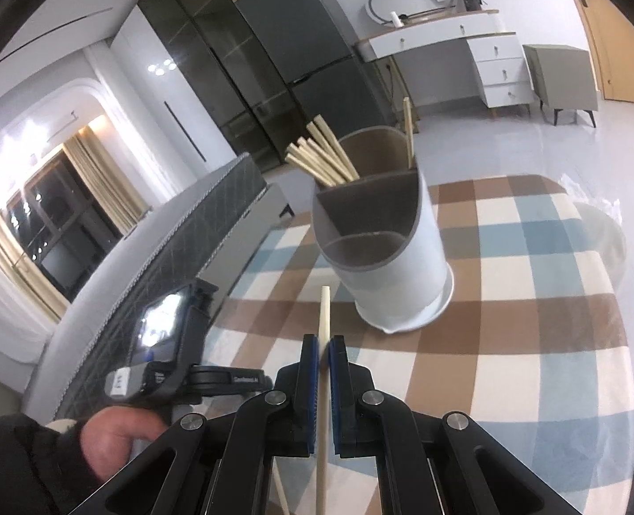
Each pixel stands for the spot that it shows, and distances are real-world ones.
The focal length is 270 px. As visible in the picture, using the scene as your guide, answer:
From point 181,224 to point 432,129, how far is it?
1578 mm

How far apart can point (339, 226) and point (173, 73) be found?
8.334ft

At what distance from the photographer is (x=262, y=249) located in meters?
0.57

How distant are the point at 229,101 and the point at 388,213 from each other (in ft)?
7.15

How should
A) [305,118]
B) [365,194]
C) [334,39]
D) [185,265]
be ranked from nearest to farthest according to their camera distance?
[365,194] → [185,265] → [334,39] → [305,118]

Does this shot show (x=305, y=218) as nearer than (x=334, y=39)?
Yes

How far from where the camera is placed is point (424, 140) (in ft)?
4.81

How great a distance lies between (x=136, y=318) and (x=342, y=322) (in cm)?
67.9

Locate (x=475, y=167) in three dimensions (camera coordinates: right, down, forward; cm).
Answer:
(71.1, -42.0, 104.1)

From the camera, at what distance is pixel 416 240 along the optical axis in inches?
7.87

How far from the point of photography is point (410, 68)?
5.361ft

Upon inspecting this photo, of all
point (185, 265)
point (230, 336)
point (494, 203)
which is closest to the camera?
point (494, 203)

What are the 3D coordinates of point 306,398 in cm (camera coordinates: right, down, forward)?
(-0.3, 4.3, 7.6)

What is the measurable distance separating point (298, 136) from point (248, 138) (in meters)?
0.45

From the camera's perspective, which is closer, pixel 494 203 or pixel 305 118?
pixel 494 203

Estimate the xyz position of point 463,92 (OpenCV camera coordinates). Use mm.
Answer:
(1113, -1300, 1600)

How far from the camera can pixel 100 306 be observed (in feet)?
2.41

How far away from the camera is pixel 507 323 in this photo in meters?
0.21

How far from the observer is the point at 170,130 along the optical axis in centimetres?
224.4

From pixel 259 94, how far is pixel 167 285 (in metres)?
1.64

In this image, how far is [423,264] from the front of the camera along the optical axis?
0.714 feet

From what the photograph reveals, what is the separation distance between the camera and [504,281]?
247 mm

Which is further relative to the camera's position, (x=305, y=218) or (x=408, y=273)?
(x=305, y=218)
